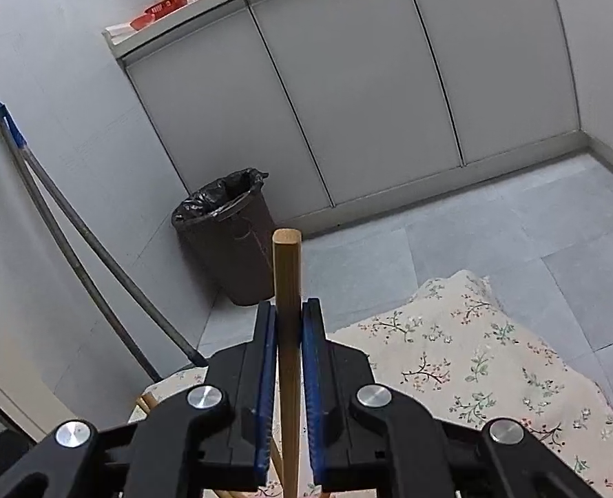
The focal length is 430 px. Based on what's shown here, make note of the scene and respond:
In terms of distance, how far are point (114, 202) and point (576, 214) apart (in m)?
1.142

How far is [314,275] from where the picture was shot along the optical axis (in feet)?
3.902

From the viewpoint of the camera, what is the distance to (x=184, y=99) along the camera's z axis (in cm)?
110.7

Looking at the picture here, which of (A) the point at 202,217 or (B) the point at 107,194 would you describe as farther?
(A) the point at 202,217

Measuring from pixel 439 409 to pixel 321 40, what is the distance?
92.3cm

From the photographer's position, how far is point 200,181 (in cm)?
125.1

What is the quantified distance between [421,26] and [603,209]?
66.9 centimetres

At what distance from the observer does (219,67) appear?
41.37 inches

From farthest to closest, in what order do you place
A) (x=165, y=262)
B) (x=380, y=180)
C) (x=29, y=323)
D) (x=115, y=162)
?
(x=380, y=180) → (x=165, y=262) → (x=115, y=162) → (x=29, y=323)

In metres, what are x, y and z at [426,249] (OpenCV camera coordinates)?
(0.314, 0.003, 1.086)

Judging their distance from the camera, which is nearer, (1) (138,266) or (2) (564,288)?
(2) (564,288)

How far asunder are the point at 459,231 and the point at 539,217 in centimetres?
22.4

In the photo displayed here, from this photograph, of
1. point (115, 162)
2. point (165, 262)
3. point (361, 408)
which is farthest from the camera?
point (165, 262)

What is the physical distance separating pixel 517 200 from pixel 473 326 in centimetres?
75.8

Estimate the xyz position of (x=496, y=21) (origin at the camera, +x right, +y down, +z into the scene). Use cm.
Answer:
(51.1, -58.5, 92.1)

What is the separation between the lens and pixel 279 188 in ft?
4.094

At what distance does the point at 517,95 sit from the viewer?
1.031 metres

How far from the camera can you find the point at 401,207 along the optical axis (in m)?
1.267

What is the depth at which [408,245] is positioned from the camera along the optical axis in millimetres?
1128

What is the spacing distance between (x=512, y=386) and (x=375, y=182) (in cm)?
89.9

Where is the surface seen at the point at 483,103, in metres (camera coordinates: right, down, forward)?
(0.496, -0.393, 1.057)

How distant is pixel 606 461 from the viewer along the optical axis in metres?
0.273

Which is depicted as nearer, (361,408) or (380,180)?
(361,408)
